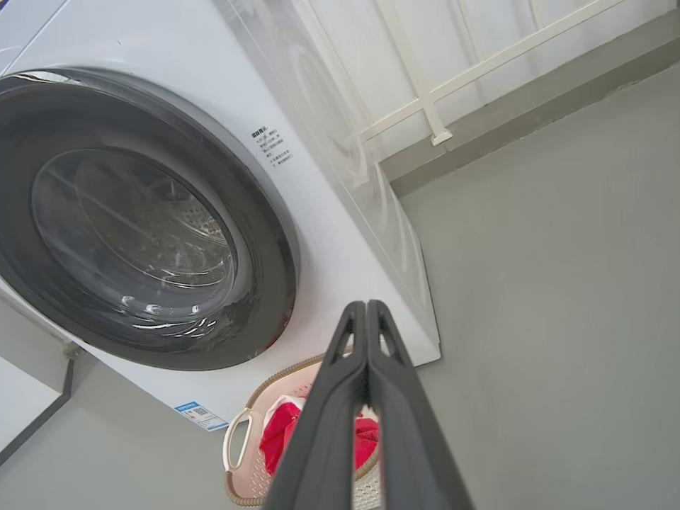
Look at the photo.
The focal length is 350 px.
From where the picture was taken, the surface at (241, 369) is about 69.5 centimetres away.
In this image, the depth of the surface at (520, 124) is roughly 118.0 centimetres.
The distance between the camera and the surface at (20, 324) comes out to 186.2 centimetres.
